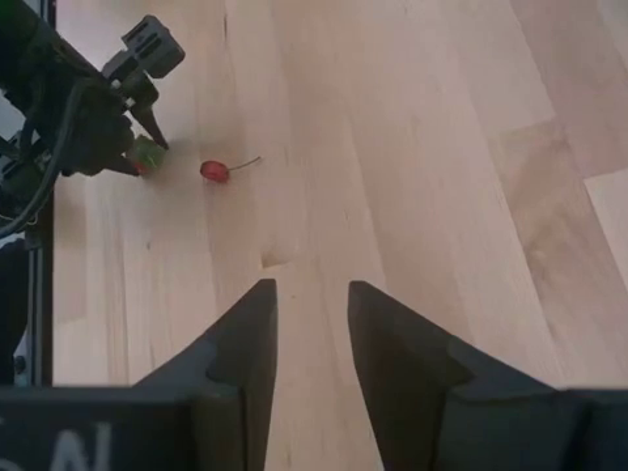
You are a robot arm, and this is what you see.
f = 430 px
The surface at (113, 32) is how far from the camera (cm)?
The surface at (113, 32) is at a depth of 46.3 centimetres.
the depth at the surface at (115, 69) (cm)?
The distance from the camera to the surface at (115, 69) is 31.6 centimetres.
In this picture, how far from the camera is the surface at (186, 281) (cm)?
The range from the camera to the surface at (186, 281) is 36.5 centimetres.
What distance separates the surface at (268, 212) from the camera (cm)?
The photo places the surface at (268, 212) at a depth of 35.6 centimetres.
